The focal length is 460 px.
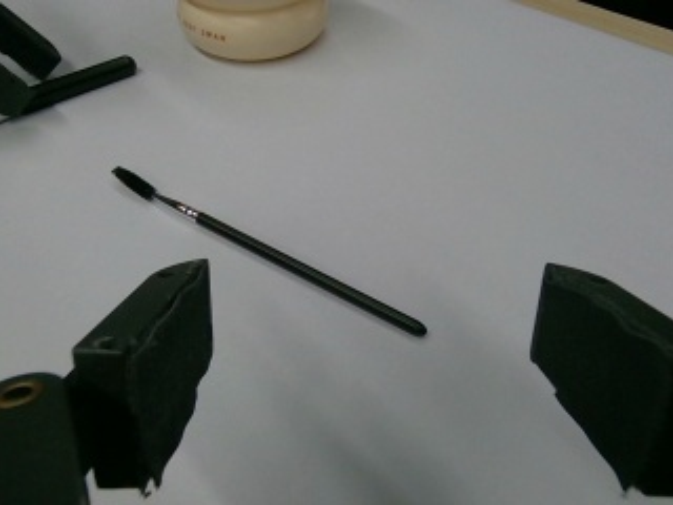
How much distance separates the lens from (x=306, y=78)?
0.294 metres

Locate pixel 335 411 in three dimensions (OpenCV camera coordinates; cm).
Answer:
(0.0, 5.6, 16.0)

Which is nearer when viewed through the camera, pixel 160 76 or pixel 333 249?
pixel 333 249

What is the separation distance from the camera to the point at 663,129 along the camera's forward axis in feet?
0.860

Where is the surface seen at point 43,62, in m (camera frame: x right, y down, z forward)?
(-0.180, -0.117, 0.275)

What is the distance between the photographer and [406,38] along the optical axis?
12.84 inches

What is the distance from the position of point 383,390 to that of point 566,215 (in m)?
0.125

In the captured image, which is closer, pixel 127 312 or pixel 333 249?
pixel 127 312

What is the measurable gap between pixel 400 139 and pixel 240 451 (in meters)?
0.178

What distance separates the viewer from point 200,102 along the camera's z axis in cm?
27.9

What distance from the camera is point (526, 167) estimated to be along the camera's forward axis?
240 mm

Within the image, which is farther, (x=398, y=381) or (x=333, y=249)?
(x=333, y=249)

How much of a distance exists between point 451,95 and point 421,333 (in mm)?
168

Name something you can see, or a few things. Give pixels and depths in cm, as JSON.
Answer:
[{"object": "thin brush", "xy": [272, 253], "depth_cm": 20.1}]

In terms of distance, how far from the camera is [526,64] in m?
0.306

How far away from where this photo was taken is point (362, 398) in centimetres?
16.3

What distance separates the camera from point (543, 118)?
0.873ft

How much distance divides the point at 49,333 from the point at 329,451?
0.121m
